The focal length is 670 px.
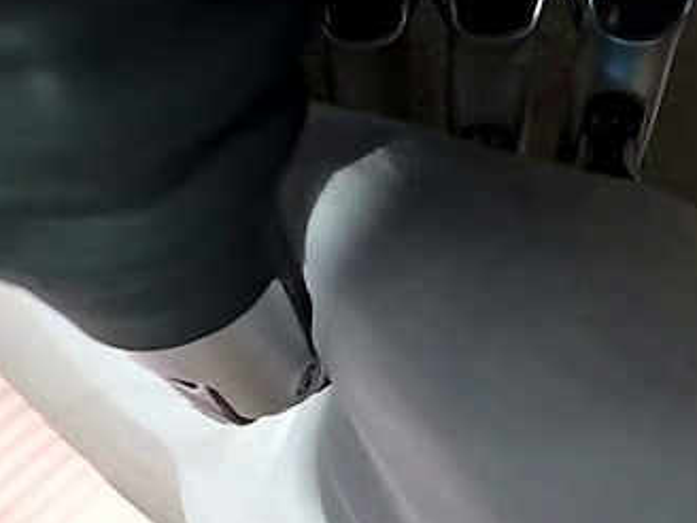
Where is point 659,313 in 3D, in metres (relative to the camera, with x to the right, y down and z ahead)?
(0.037, 0.006, 0.077)

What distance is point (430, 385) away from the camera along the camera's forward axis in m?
0.08

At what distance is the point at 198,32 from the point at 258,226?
2.2cm

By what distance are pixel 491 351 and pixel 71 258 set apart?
0.153 feet

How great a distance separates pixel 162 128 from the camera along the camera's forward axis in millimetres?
60

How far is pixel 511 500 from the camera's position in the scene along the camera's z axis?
2.88 inches

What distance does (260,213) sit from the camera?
0.07m

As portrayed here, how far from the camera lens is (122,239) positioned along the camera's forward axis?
2.71 inches

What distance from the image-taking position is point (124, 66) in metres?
0.06

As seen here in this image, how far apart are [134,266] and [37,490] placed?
121.2 cm

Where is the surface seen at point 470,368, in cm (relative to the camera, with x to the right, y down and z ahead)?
(1.5, 1.3, 7.8)

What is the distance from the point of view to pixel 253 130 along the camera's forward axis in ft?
0.22

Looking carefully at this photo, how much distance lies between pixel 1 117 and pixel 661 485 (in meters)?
0.07

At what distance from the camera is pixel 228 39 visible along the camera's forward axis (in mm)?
59

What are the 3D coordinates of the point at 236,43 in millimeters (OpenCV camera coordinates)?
(-9, -18, 59)

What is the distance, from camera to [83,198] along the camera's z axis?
64 millimetres
